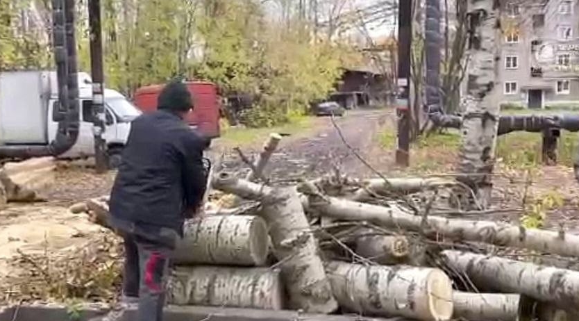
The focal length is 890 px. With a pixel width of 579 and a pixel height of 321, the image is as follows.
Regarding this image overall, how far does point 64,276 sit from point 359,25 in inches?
975

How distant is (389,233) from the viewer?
6.18 meters

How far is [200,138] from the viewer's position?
5565mm

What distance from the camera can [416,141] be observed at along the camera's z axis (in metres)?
23.0

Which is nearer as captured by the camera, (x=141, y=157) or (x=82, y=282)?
(x=141, y=157)

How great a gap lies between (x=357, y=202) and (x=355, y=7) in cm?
2494

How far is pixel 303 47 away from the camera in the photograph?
5066 centimetres

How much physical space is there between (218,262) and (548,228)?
3.39m

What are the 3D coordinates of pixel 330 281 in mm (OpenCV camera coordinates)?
(283, 830, 6060)

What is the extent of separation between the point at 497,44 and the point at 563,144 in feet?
41.1

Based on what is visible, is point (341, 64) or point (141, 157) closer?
point (141, 157)

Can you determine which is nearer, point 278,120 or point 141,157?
point 141,157

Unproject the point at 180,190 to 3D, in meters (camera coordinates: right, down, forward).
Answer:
(-0.69, 0.19, 5.58)

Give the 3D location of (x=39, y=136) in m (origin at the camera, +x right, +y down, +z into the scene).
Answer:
(-6.52, -0.63, 22.97)

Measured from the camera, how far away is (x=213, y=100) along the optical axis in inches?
1245

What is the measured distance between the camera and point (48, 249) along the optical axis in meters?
8.86

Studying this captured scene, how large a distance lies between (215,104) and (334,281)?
1036 inches

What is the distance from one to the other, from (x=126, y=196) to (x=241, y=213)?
38.5 inches

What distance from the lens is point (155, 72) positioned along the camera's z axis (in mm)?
40053

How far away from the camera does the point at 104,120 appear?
808 inches

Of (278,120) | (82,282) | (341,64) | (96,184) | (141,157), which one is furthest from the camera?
(341,64)

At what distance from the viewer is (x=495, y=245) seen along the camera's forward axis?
19.8 ft

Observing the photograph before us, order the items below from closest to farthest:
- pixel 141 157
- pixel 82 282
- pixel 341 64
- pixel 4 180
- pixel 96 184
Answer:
pixel 141 157, pixel 82 282, pixel 4 180, pixel 96 184, pixel 341 64
